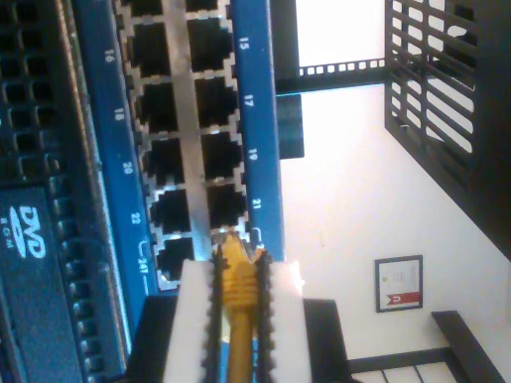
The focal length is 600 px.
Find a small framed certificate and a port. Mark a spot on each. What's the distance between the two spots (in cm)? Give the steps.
Small framed certificate: pixel (397, 274), depth ≈ 379.0 cm
Port: pixel (210, 40), depth ≈ 14.3 cm
Offset in the image plane ≈ 127.0 cm
Depth offset = 379.0 − 14.3 = 364.7 cm
Straight-line distance = √(offset in the image plane² + depth offset²) = √(127.0² + 364.7²) = 386.2 cm
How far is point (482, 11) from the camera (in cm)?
36.8
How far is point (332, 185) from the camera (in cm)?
314.2
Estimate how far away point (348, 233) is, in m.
3.31
